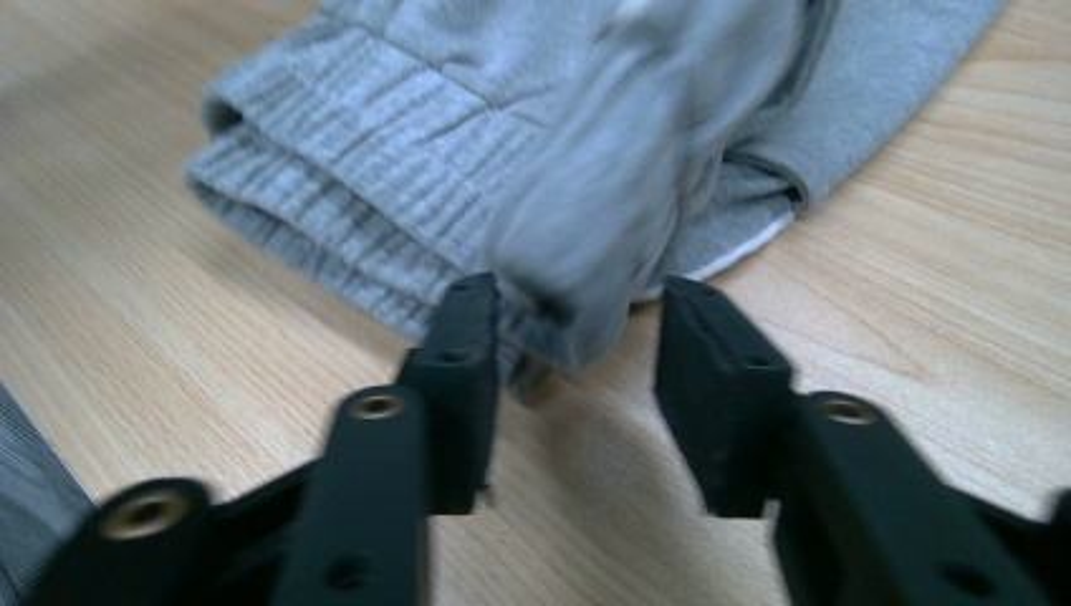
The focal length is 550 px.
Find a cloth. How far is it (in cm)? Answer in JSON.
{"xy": [387, 117], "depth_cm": 13.7}
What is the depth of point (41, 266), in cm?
16.7
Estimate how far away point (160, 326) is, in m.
0.15
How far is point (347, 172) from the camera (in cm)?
12.9
